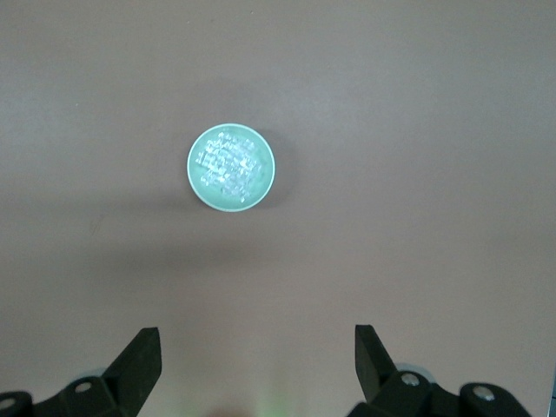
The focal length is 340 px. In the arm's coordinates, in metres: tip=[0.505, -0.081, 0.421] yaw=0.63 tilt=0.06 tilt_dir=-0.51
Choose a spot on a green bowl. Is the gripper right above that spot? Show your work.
Green bowl: pixel (230, 160)
Going straight down, the gripper lands at: (264, 201)
Offset right in the image ≈ -0.053 m
Offset up in the image ≈ 0.073 m
Image right, in the arm's axes = (cos(yaw), sin(yaw)) = (cos(0.63), sin(0.63)) = (0.808, 0.589)
Image up, in the arm's axes = (-sin(yaw), cos(yaw)) = (-0.589, 0.808)
Move = offset right × image right + offset up × image up = -0.053 × (0.808, 0.589) + 0.073 × (-0.589, 0.808) = (-0.086, 0.028) m
Target = tip + move = (0.505, -0.081) + (-0.086, 0.028) = (0.419, -0.053) m
Length of the move = √((-0.086)² + 0.028²) = 0.090 m
Lined up (within 0.02 m)? 0.090 ≥ 0.02, so no
